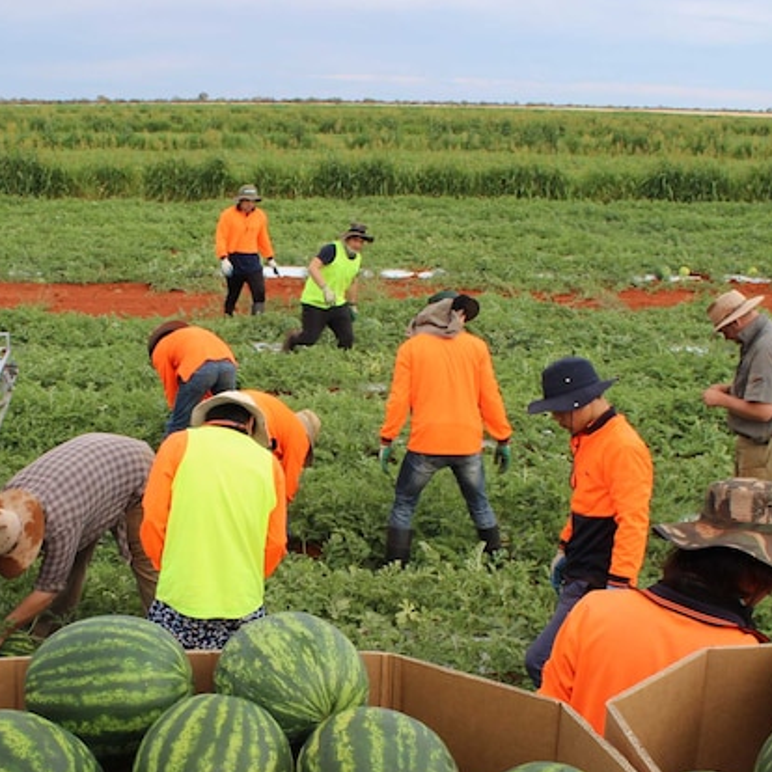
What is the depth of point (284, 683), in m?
2.28
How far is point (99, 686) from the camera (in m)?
2.26
